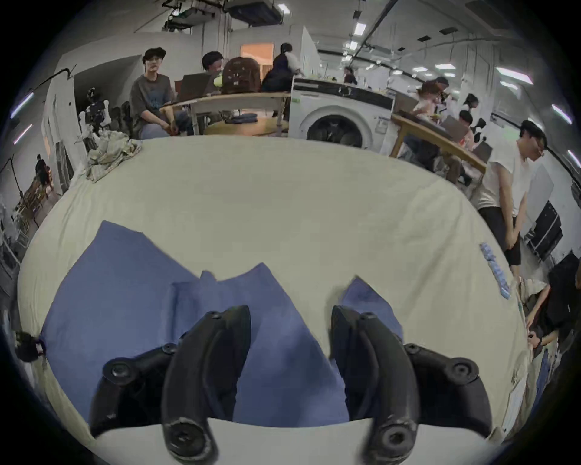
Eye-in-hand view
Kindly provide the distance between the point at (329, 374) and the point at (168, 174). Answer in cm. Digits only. 54.5
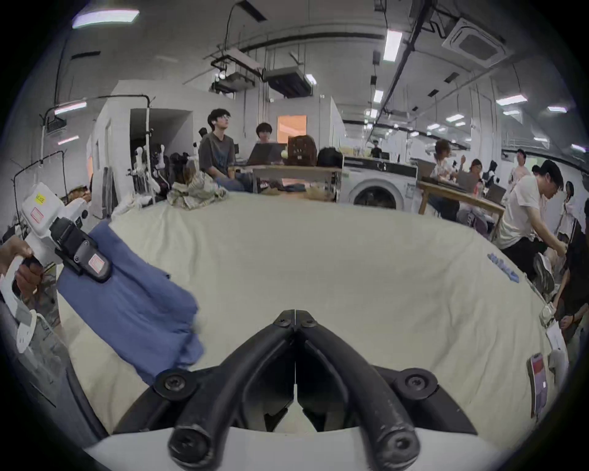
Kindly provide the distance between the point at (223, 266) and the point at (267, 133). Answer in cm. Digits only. 222.7
